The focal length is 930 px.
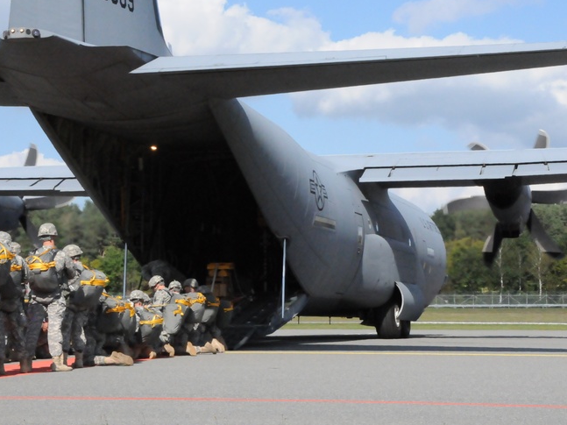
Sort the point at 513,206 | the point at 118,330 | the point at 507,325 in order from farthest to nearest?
1. the point at 507,325
2. the point at 513,206
3. the point at 118,330

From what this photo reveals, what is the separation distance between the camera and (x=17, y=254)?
11.8 meters

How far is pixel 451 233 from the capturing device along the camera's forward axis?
144ft

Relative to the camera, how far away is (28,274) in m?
12.1

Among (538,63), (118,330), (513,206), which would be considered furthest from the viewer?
(513,206)

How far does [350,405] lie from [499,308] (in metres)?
41.4

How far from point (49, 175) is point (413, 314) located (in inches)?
346

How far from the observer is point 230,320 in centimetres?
1680

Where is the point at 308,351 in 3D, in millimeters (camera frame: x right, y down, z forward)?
(440, 2410, 16278)

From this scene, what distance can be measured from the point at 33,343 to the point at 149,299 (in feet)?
7.93

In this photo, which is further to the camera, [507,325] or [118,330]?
[507,325]

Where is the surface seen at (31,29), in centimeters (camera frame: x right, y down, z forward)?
(-305, -222, 1126)

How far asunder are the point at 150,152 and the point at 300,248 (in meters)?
3.42

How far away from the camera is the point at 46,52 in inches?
459

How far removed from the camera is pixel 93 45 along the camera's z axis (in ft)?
39.7

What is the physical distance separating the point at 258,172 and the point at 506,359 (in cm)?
487

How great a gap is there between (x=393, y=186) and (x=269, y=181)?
19.0ft

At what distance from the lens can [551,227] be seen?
56.1 meters

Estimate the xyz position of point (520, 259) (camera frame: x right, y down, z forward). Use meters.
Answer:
(13.34, 2.65, 52.72)

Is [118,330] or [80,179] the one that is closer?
[118,330]

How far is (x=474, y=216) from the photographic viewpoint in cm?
3627

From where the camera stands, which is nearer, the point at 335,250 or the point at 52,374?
the point at 52,374

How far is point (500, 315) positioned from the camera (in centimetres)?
4389
